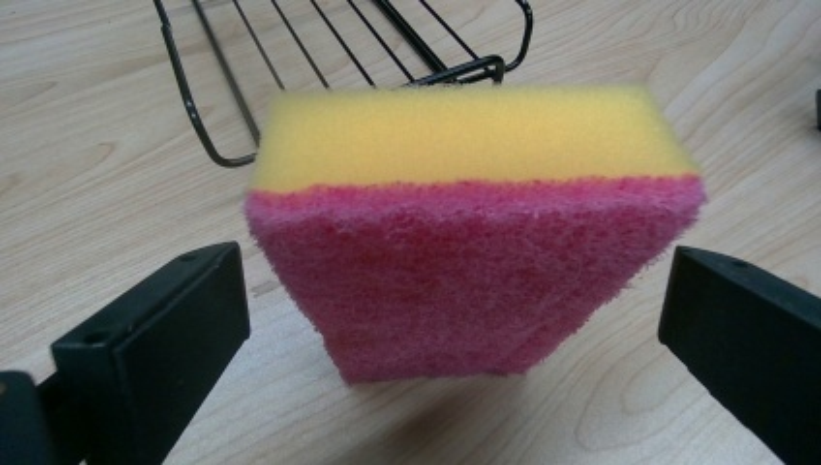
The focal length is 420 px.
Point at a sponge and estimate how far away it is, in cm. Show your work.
Pixel: (475, 243)
Opposite edges: (258, 242), (695, 217)
Span in the image = sqrt((695 - 258)^2 + (242 - 217)^2) = 438 px
Actual span ≈ 6.5 cm
Distance from the camera = focal length * actual span / span in the image = 420 * 6.5 / 438 = 6.2 cm
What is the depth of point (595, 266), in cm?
7.5
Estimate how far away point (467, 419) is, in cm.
14.8
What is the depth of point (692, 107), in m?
0.230
